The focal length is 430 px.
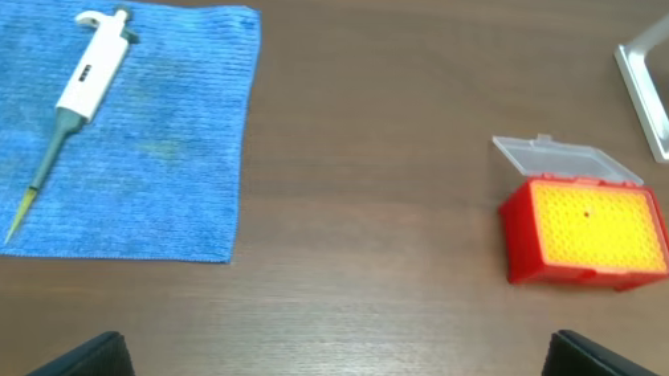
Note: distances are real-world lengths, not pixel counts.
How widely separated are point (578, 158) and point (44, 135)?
550mm

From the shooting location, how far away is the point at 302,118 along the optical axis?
45.8 cm

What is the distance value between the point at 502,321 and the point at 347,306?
0.464ft

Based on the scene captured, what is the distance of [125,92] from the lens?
43.9cm

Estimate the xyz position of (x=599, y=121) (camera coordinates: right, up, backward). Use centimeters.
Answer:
(31.4, 7.9, -51.3)

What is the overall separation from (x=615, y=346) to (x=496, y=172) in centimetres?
19.4

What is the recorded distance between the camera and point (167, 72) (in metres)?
0.459

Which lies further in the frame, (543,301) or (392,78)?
(392,78)

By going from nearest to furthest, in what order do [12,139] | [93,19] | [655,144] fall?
[12,139]
[93,19]
[655,144]

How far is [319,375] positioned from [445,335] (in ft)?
0.376

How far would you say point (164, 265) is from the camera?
36.6 centimetres

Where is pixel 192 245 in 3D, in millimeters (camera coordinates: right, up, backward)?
(-125, -51, -376)

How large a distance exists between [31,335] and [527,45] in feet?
2.017

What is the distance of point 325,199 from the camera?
41.7cm

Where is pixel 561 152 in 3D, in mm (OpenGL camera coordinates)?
(249, 38, -477)

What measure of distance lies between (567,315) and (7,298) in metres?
0.485

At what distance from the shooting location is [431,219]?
0.423 metres

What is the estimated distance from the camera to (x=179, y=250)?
37.2cm

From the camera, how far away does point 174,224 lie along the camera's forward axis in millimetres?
382

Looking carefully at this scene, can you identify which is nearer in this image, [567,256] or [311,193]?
[567,256]

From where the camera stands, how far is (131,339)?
336 millimetres

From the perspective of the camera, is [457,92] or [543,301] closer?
[543,301]

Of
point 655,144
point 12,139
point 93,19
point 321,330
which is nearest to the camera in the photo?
point 321,330
